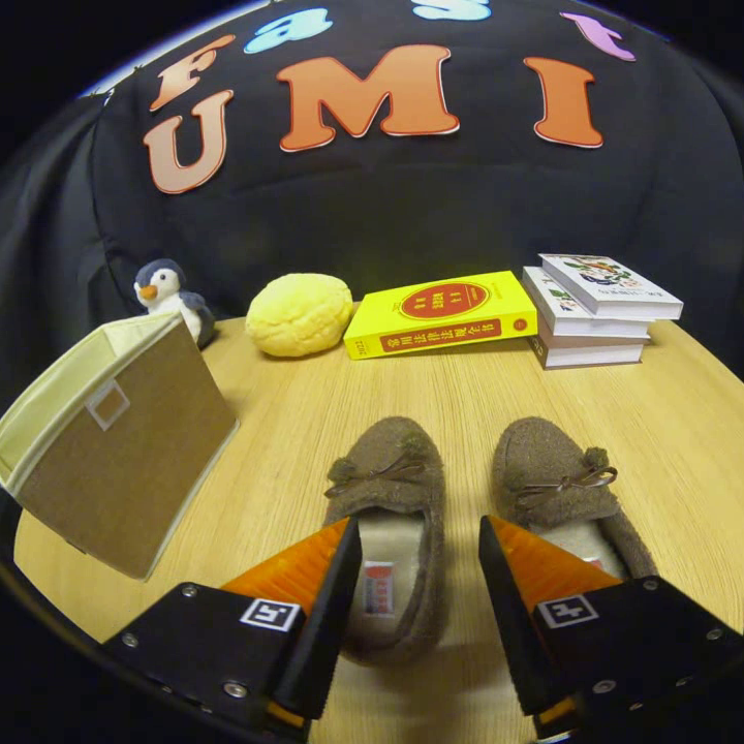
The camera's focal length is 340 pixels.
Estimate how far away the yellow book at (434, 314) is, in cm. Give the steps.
True span ≈ 26.0 cm
Edges: (349, 326), (531, 301)
Apparent span = sqrt((531 - 349)^2 + (326 - 301)^2) = 184 px
Depth = focal length * true span / apparent span = 340 * 26.0 / 184 = 48.0 cm
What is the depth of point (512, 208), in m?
0.577
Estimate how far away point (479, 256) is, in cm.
64.9
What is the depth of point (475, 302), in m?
0.468
